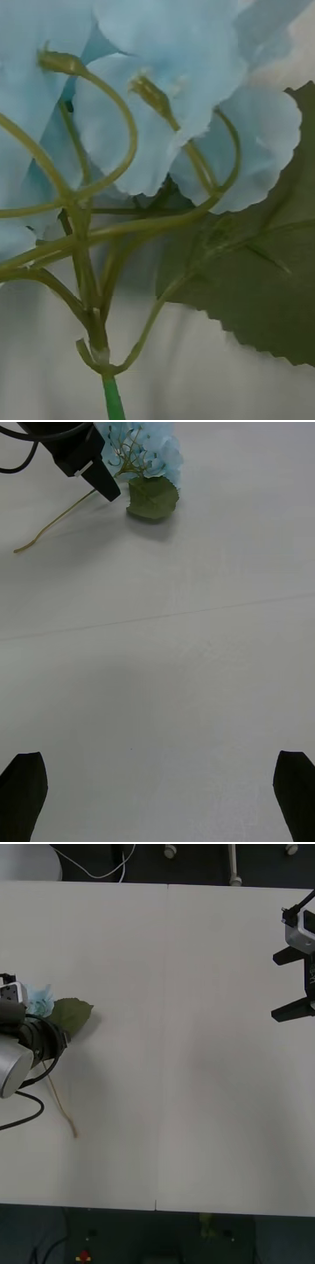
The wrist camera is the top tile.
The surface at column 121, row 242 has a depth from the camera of 14.9 cm.
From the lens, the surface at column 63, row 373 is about 14.8 cm away.
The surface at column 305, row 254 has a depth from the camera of 14.8 cm.
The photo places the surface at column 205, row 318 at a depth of 15.0 cm.
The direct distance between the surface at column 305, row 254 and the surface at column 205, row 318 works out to 4.0 cm.
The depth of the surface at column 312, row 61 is 15.8 cm.
